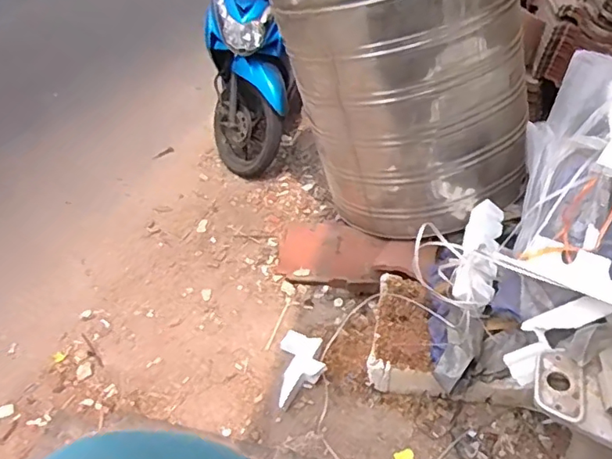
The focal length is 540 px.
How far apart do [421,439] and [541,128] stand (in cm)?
103.7

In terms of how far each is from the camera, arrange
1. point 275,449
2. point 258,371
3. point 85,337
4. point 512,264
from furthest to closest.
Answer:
point 85,337 > point 258,371 > point 275,449 > point 512,264

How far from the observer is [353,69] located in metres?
1.777

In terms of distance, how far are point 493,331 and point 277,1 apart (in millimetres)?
1244

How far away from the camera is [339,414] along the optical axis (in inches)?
65.59

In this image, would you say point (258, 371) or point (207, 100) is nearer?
point (258, 371)

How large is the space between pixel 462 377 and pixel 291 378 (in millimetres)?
558

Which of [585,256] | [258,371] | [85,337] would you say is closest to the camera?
[585,256]

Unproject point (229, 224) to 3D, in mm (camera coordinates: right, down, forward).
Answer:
(-334, -20, 2443)

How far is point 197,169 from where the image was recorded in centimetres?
281.4

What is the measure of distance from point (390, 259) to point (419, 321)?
0.394 meters

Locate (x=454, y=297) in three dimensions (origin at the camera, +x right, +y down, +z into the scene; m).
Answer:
(0.457, 0.209, 1.634)

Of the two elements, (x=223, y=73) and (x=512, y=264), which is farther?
(x=223, y=73)

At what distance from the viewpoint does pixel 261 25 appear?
238.4 cm

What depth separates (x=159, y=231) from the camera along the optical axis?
8.021ft

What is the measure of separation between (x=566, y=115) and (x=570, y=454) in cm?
102.5

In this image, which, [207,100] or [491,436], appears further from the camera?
[207,100]

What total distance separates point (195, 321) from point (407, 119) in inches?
41.32

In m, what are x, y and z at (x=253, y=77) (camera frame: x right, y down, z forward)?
(-0.232, -0.687, 2.513)

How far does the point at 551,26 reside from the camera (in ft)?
7.791

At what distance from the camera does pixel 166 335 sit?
198.4cm

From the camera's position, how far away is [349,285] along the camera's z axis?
6.395 feet

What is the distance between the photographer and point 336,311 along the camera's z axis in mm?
2000
